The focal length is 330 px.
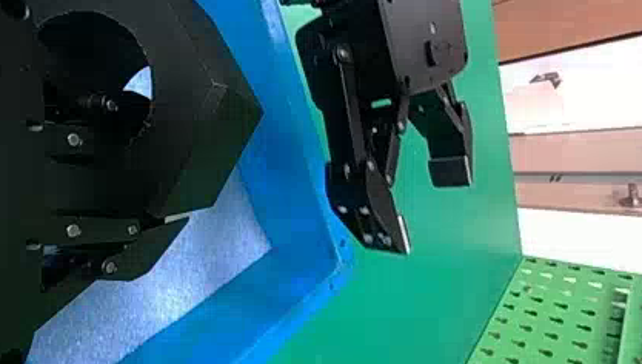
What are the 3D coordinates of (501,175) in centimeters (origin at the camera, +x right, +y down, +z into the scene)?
(44.2, -1.7, 80.9)

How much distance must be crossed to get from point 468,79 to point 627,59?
1.633 meters

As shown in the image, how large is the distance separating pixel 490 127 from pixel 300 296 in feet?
2.207

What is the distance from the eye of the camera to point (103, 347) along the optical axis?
0.763ft

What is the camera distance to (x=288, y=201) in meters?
0.285

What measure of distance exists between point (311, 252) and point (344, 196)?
0.152 metres

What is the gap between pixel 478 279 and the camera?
2.378 feet

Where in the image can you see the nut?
(214, 151)

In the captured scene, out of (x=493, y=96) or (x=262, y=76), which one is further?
(x=493, y=96)

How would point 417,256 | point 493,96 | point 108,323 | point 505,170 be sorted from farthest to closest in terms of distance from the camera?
point 505,170
point 493,96
point 417,256
point 108,323

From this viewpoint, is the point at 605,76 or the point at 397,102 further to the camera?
the point at 605,76

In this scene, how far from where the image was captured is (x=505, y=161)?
2.725ft

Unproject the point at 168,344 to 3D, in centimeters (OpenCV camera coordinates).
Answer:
(-11.3, 12.0, 24.3)

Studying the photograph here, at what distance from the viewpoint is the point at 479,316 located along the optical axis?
74.1cm

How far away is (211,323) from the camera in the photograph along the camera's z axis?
255mm

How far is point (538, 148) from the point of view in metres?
1.827

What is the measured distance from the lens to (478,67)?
700 mm

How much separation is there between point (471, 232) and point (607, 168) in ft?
3.926
